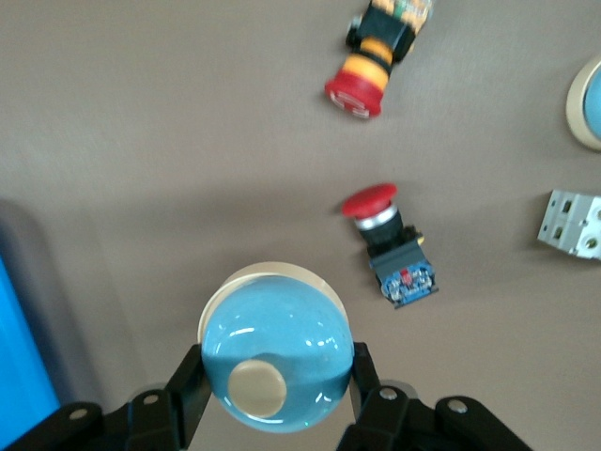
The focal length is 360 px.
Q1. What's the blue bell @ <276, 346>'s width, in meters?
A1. Just about 0.054 meters.

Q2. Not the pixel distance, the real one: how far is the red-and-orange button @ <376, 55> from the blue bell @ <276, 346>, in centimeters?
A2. 17.2 centimeters or so.

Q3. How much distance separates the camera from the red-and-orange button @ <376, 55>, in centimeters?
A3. Estimated at 20.9 centimeters.

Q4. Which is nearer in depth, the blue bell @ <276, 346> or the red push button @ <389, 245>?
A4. I'd say the blue bell.

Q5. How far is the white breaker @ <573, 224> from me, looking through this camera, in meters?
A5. I'd estimate 0.218 meters.

